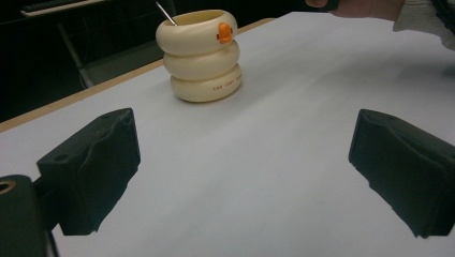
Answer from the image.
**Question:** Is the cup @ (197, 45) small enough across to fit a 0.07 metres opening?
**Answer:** no

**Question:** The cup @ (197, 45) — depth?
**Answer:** I'd say 26 centimetres.

